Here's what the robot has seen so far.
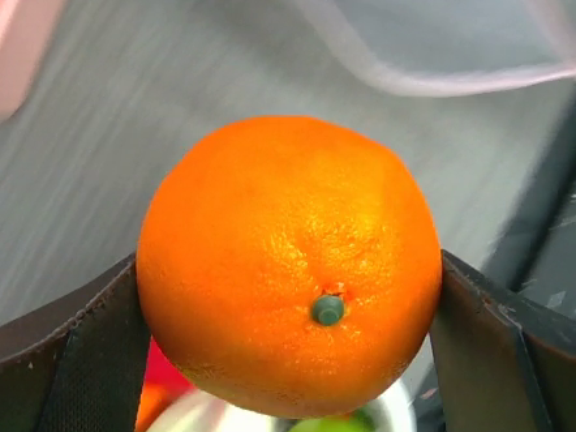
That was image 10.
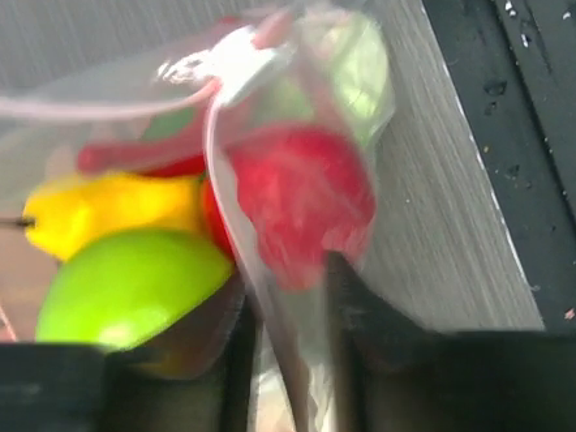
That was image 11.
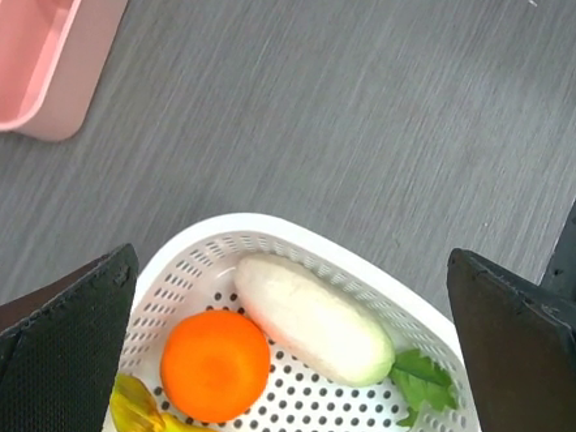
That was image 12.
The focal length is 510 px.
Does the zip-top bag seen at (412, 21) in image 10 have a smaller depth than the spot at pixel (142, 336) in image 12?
No.
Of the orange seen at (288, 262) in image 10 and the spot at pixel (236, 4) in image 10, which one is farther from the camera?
spot at pixel (236, 4) in image 10
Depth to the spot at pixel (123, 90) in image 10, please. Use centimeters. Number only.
40.2
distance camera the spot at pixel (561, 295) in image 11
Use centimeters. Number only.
35.5
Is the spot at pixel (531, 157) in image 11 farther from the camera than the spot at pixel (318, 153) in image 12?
No.
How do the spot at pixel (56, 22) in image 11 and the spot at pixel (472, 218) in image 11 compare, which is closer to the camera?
spot at pixel (472, 218) in image 11
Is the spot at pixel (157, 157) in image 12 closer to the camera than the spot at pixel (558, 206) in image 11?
No.
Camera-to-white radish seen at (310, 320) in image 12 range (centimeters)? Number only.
34.6
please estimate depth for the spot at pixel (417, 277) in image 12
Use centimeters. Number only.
40.2
